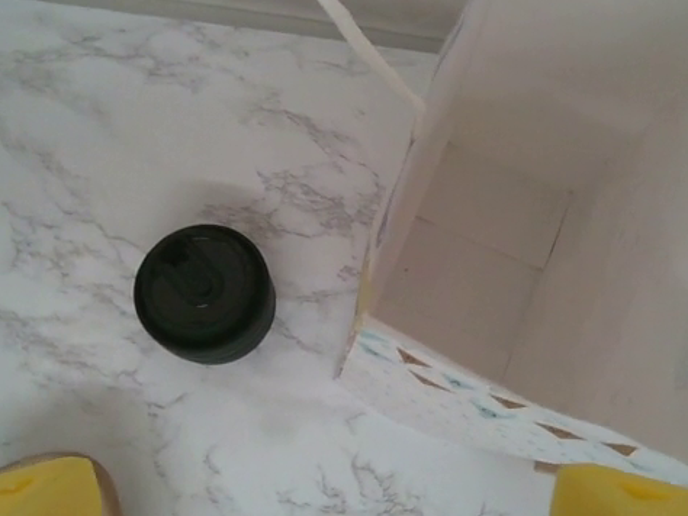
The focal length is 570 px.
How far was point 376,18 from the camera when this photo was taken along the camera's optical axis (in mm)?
487

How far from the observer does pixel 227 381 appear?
1.324 feet

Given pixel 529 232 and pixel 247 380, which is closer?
pixel 247 380

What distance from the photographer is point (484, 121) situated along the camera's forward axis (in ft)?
1.36

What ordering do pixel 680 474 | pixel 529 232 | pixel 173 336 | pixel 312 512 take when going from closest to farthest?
pixel 680 474 → pixel 173 336 → pixel 312 512 → pixel 529 232

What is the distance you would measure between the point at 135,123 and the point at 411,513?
36.1cm

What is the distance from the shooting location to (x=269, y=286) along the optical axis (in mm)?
372

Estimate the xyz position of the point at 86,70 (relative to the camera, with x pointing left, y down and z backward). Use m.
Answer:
(0.214, -0.156, -0.466)

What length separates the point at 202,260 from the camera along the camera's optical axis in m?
0.36

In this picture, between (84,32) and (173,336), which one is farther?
(84,32)

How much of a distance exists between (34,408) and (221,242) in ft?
0.60

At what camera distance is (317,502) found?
15.14 inches

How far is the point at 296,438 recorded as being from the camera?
39.5 cm

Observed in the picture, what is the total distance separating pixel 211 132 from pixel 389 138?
0.14 meters

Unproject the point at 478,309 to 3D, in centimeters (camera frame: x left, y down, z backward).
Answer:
(-9.9, 3.8, -42.6)

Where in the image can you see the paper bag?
(555,251)

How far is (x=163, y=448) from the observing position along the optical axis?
0.39 metres

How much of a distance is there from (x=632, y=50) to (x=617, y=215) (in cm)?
9.0
